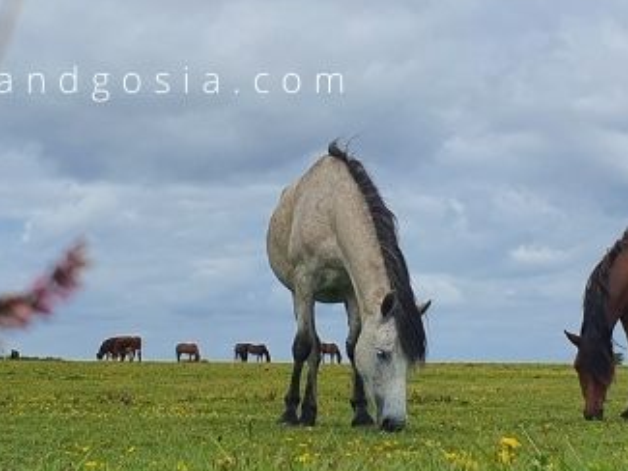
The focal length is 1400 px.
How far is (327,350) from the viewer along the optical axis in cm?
5023

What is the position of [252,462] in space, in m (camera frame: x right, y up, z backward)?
(-0.27, -0.99, -6.06)

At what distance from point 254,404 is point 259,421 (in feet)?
12.6

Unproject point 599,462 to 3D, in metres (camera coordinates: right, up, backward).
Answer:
(0.94, -0.74, -4.55)

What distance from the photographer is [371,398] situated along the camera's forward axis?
44.7ft

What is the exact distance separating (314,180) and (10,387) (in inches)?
317

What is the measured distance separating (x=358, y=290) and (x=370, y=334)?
3.40 feet

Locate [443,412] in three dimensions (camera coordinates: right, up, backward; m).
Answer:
(1.56, -2.13, -16.75)

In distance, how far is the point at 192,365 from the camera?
35.0m

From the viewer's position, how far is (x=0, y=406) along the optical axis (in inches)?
683

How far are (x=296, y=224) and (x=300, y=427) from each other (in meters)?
2.96

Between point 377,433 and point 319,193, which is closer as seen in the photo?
point 377,433

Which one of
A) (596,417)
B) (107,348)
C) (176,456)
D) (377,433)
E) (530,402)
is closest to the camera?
(176,456)

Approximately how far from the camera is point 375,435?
12043mm

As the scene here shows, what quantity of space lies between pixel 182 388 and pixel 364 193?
306 inches

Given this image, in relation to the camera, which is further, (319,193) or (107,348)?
(107,348)

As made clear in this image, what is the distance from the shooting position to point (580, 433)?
37.6 feet

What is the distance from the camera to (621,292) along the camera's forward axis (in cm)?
1615

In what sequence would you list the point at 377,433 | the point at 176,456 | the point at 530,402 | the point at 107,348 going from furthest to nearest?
the point at 107,348 → the point at 530,402 → the point at 377,433 → the point at 176,456

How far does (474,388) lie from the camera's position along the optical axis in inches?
942

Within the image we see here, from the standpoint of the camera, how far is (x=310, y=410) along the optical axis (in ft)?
49.4

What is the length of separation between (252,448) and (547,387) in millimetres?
17310
